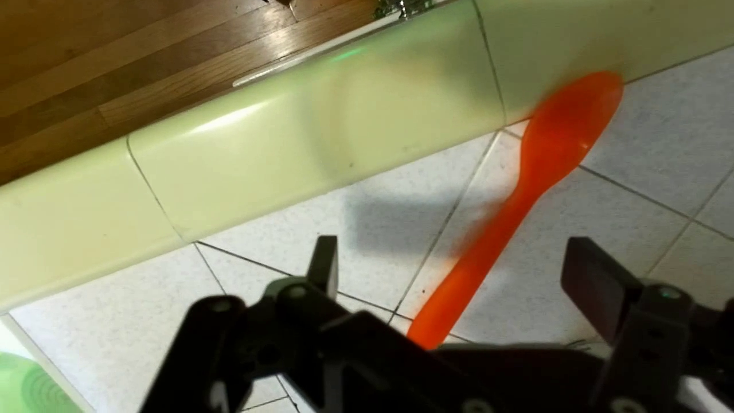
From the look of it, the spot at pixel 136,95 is 42 inches from the camera.
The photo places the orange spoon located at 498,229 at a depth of 8 inches.
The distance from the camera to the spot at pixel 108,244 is 8 inches.
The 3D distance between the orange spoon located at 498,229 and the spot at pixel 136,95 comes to 44 inches.
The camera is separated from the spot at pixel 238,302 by 4 inches.
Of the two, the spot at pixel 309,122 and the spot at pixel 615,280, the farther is the spot at pixel 309,122.
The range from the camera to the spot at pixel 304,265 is 8 inches.
